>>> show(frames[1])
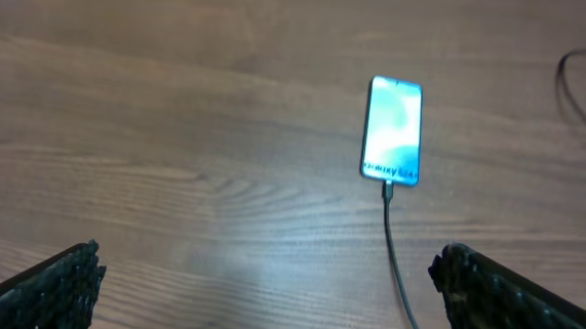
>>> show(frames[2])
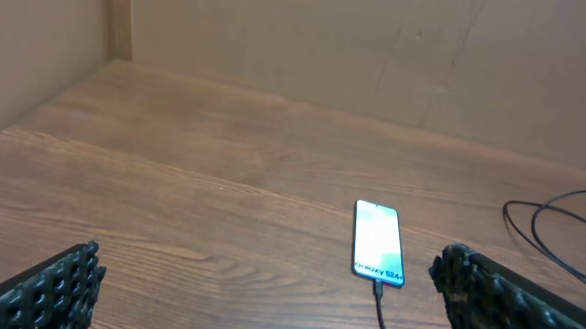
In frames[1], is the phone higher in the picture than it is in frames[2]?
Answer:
Yes.
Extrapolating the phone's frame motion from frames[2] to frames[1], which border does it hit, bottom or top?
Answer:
Top.
